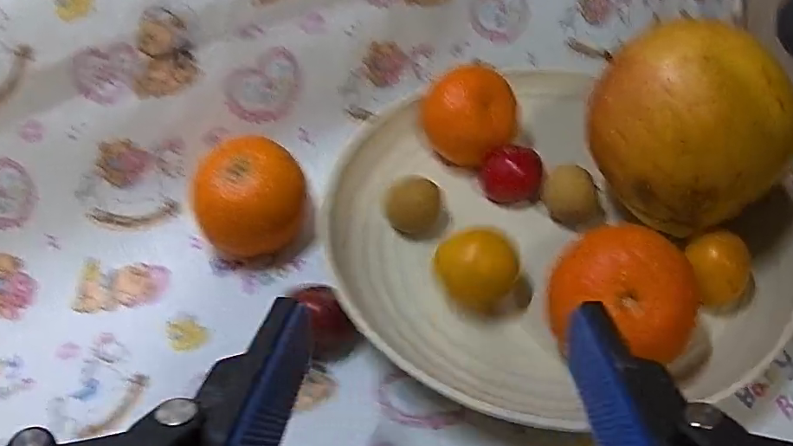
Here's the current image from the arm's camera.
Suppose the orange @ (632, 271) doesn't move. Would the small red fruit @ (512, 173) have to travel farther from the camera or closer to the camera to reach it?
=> closer
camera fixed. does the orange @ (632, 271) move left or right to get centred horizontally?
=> left
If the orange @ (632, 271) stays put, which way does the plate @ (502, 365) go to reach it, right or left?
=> right
